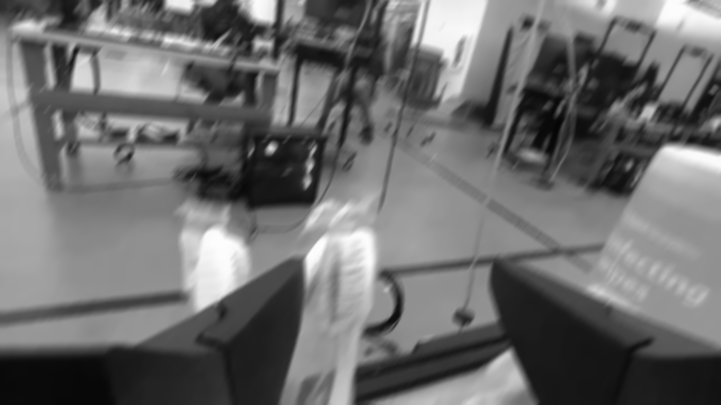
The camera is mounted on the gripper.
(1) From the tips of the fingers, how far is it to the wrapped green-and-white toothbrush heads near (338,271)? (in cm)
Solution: 2.1 cm
